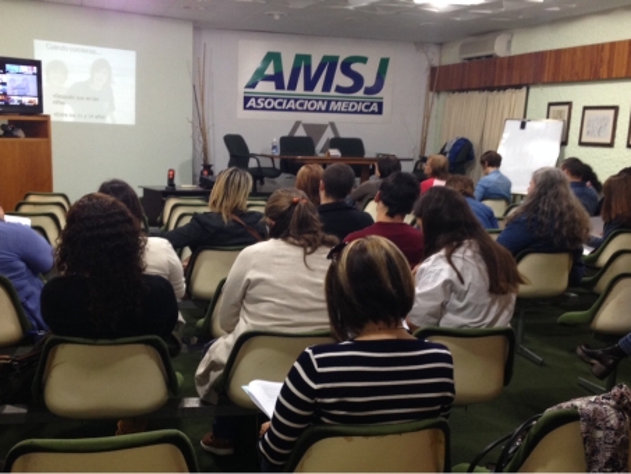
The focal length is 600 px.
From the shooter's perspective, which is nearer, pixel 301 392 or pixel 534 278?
pixel 301 392

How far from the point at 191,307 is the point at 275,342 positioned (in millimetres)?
2558

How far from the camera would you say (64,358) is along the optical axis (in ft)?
6.76

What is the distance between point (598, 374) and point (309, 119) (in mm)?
8431

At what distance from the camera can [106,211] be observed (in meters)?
2.18

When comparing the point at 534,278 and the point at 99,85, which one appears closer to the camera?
the point at 534,278

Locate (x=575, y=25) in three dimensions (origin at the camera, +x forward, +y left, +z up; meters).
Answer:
(8.24, -3.52, 2.85)

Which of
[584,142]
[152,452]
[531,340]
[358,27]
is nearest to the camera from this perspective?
[152,452]

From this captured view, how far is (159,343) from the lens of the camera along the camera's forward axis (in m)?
2.10

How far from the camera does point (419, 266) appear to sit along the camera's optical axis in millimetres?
2694

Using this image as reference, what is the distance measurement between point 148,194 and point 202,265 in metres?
4.46

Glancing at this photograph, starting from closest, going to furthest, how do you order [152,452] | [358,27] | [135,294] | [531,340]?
[152,452] → [135,294] → [531,340] → [358,27]

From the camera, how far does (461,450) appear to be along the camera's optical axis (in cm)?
286

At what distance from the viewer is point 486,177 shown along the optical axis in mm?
6420

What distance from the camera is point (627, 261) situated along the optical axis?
3934 mm

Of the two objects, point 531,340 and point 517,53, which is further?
point 517,53

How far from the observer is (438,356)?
5.13ft

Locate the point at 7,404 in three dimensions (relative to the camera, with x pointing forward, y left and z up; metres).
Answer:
(2.29, 1.19, -0.65)

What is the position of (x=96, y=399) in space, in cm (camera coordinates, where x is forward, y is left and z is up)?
(212, 78, -58)

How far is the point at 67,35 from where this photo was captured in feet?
27.3

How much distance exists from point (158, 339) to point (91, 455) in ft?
2.74

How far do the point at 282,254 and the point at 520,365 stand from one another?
2300 millimetres

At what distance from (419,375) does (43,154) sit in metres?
6.68
